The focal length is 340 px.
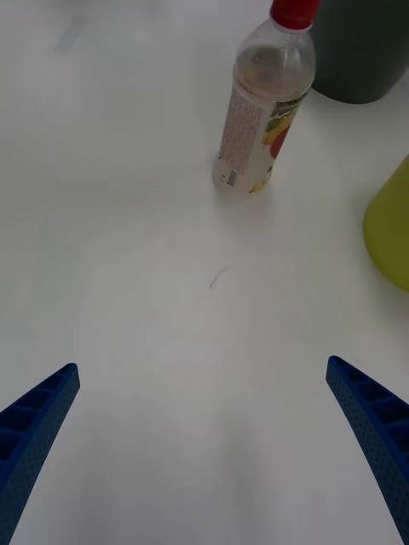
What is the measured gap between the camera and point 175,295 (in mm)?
337

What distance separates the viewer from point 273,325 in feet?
1.123

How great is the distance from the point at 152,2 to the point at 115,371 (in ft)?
1.772

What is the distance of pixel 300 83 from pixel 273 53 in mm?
31

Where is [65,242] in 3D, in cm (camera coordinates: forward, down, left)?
(33.9, -3.3, 13.8)

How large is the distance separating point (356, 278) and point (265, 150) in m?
0.175

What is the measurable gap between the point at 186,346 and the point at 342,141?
34.4cm

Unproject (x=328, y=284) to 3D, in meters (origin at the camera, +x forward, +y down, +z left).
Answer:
(0.367, 0.011, -0.140)

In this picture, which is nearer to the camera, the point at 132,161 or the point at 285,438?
the point at 285,438

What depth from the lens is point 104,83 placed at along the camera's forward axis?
0.428 m

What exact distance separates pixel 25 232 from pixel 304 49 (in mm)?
298

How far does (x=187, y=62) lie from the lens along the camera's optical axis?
465 mm

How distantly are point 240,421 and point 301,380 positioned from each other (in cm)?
7.2

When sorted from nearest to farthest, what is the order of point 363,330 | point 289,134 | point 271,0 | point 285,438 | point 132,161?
point 285,438 → point 363,330 → point 132,161 → point 289,134 → point 271,0

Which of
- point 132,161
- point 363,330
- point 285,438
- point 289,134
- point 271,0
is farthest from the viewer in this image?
point 271,0

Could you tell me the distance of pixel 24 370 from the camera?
0.288 m

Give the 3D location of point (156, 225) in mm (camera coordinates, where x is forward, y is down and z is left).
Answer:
(363, -54, 48)

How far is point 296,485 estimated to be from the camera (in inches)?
11.43

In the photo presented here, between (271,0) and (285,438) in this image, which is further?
(271,0)

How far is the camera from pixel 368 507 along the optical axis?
0.956ft

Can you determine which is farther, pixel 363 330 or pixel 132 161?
pixel 132 161

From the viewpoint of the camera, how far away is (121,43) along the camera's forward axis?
0.460m

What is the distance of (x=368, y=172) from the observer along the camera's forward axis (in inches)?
16.99
